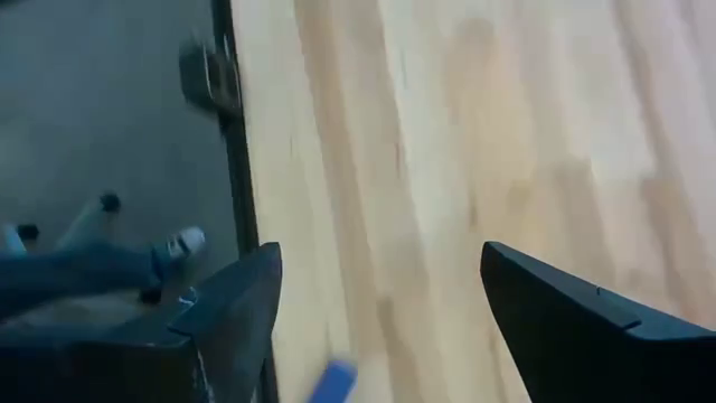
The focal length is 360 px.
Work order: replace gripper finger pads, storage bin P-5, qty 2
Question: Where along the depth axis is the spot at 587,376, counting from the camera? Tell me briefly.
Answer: About 67 mm.

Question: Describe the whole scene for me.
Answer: Two dark gripper fingers reach in from the lower corners over a pale wooden tabletop with a dark edge, and a blue object is partly visible at the bottom between them. To the left, past the table edge, there's a grey floor with what looks like a person's leg and shoe near some chair or stand legs. The image is quite blurry.

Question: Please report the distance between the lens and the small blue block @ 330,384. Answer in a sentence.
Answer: Its depth is about 294 mm.

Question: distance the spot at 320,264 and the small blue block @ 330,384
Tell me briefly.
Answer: Close to 97 mm.

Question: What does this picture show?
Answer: A blurry wrist-camera view looks down at a light wood-grain surface, with two dark gripper fingers and part of a blue object at the bottom edge.

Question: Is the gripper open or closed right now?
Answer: The gripper is open.

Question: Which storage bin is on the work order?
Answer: The storage bin is P-5.

